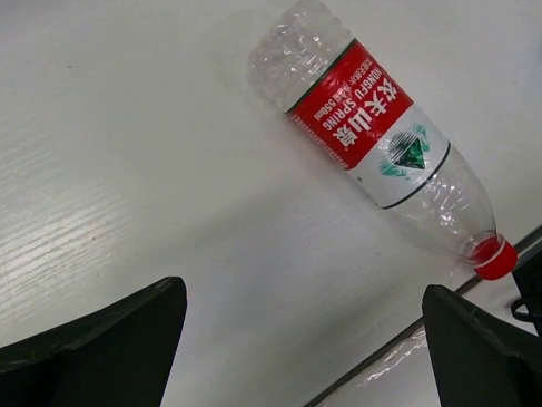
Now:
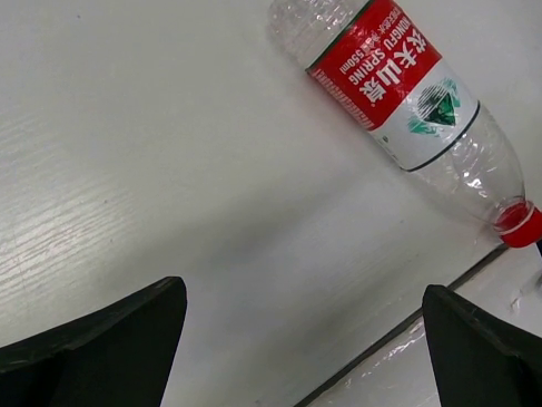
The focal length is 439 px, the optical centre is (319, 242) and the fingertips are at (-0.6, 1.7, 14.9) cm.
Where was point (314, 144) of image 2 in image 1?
[293, 181]
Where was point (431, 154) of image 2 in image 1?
[403, 194]
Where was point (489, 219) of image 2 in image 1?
[463, 252]
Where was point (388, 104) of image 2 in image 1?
[360, 148]
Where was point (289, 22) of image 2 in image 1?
[267, 72]
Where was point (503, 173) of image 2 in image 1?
[474, 210]
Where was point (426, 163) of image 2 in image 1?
[400, 201]
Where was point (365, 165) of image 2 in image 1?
[343, 201]
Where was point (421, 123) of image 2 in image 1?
[391, 166]
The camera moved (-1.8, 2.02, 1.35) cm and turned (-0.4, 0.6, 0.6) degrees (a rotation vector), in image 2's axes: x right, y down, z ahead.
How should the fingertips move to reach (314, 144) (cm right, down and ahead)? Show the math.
Match in image 1: (293, 181)
Lens distortion: small
With the camera's turn undone = (293, 181) rotated by (0.4, -0.6, -0.6) degrees = (288, 178)
Disparity in y = 178 − 144 = 34 px
Pixels from centre = 178 − 242 = -64 px
Depth = (focal length × move down − pixels from centre × move ahead) ÷ disparity = (439 × 2.02 − (-64) × 1.35) ÷ 34 = (886.78 − (-86.4)) ÷ 34 = 973.18 ÷ 34 = 28.6 cm
Right of the camera = (x − centre x) × depth ÷ focal length = (314 − 319) × 28.6 ÷ 439 = -0.3 cm
Down from the camera = (y − centre y) × depth ÷ focal length = (144 − 242) × 28.6 ÷ 439 = -6.4 cm
Offset = (right, down, depth) − fingertips = (-0.3, -6.4, 28.6) − (-0.6, 1.7, 14.9) = (0.3, -8.1, 13.7) cm
Is that point where the fingertips would close? no
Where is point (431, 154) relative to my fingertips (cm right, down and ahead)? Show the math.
Match in image 1: (403, 194)
Lens distortion: small
With the camera's turn undone = (403, 194) rotated by (0.4, -0.6, -0.6) degrees = (398, 190)
Disparity in y = 190 − 154 = 36 px
Pixels from centre = 190 − 242 = -52 px
Depth = (focal length × move down − pixels from centre × move ahead) ÷ disparity = (439 × 2.02 − (-52) × 1.35) ÷ 36 = (886.78 − (-70.2)) ÷ 36 = 956.98 ÷ 36 = 26.6 cm
Right of the camera = (x − centre x) × depth ÷ focal length = (431 − 319) × 26.6 ÷ 439 = 6.8 cm
Down from the camera = (y − centre y) × depth ÷ focal length = (154 − 242) × 26.6 ÷ 439 = -5.3 cm
Offset = (right, down, depth) − fingertips = (6.8, -5.3, 26.6) − (-0.6, 1.7, 14.9) = (7.4, -7.0, 11.7) cm
Is that point where the fingertips would close? no
